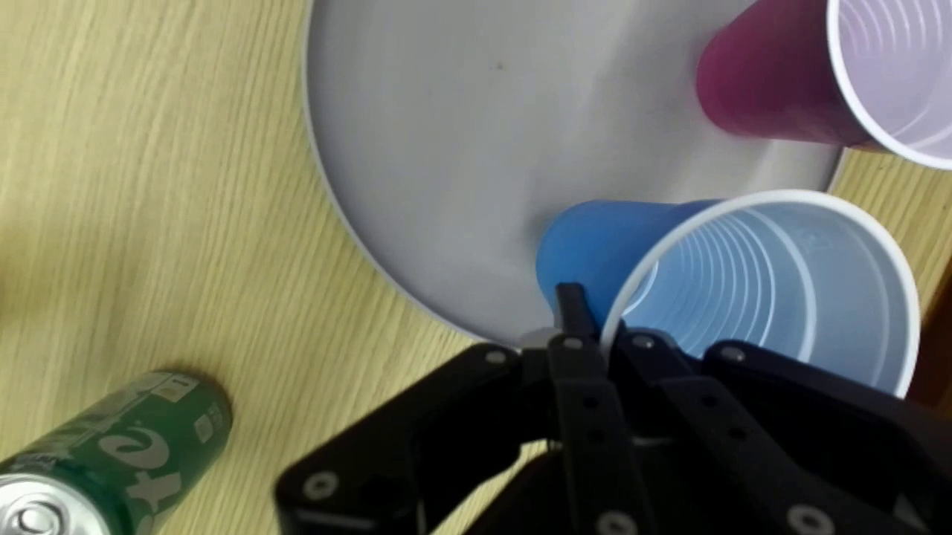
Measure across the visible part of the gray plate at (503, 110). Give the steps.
Real size ≈ 26.2 cm
Edge pixels: (323, 172), (831, 172)
Size in pixels = 831 - 323 = 508 px
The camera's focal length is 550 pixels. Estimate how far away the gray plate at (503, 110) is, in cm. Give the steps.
Depth = focal length × real size / size in pixels = 550 × 26.2 / 508 = 28.4 cm
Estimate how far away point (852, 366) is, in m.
0.160
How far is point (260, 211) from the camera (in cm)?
26.8
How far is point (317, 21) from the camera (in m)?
0.256
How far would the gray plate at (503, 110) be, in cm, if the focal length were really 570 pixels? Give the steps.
Depth = focal length × real size / size in pixels = 570 × 26.2 / 508 = 29.4 cm
